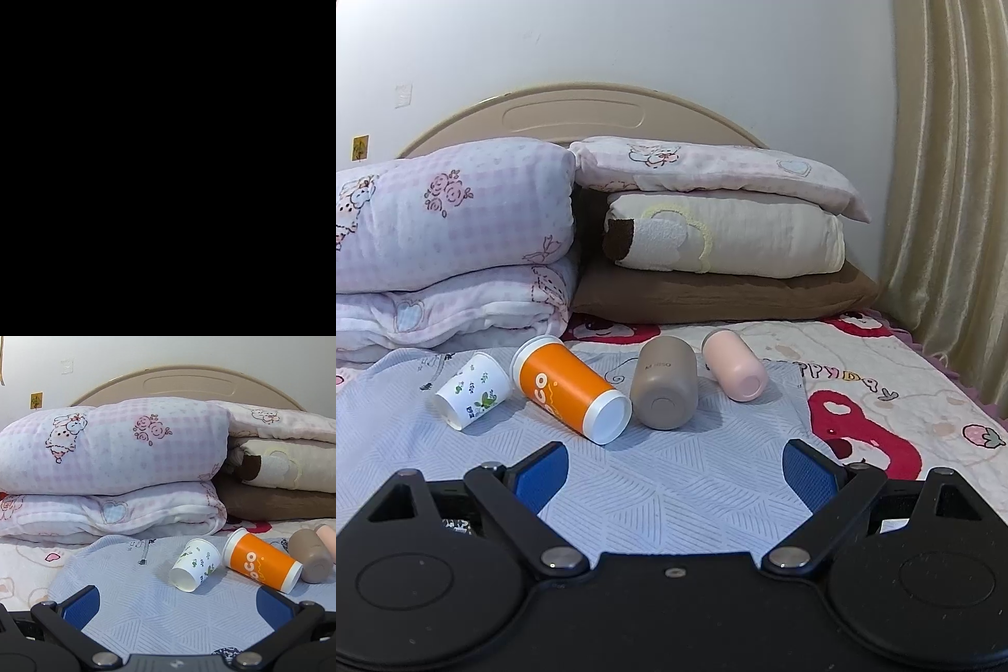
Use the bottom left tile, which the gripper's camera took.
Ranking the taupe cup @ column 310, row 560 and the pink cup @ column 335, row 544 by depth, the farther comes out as the pink cup.
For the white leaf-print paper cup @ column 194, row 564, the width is 6 centimetres.
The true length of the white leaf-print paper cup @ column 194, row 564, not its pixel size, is 10 centimetres.
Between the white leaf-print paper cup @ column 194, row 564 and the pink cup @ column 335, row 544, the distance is 33 centimetres.
